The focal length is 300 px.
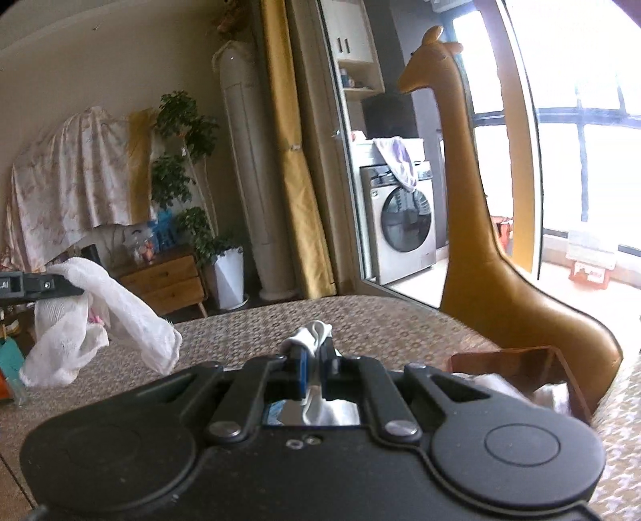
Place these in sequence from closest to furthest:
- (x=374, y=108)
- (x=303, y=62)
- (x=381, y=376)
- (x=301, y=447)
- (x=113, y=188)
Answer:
(x=301, y=447), (x=381, y=376), (x=303, y=62), (x=113, y=188), (x=374, y=108)

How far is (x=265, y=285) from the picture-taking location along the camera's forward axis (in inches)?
80.74

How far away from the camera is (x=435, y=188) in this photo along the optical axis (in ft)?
7.04

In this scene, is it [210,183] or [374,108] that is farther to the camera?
[374,108]

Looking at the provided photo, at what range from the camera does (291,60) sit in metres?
1.44

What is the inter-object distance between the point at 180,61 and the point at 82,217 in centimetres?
127.9

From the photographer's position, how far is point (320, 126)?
1.58m

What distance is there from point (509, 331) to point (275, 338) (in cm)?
60.3

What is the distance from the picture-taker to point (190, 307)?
187.0 centimetres

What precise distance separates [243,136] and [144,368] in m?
1.53

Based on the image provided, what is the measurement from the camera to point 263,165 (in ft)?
5.71

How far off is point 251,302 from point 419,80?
5.633 ft

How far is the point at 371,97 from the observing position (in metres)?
2.24

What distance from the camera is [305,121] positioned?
161.6 centimetres

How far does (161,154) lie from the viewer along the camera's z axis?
1679 mm

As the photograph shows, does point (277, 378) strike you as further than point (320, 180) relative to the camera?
No

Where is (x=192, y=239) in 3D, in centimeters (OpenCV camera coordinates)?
(-81.6, -22.3, 184.9)

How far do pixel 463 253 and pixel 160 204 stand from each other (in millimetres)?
1766

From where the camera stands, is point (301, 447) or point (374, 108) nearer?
point (301, 447)

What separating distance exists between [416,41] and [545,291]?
231.8cm

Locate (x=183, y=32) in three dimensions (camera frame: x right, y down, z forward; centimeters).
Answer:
(-96.9, -175.6, 148.6)

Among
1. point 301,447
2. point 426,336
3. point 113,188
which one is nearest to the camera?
point 301,447

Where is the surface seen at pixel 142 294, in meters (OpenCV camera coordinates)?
(-1.080, 0.137, 1.633)
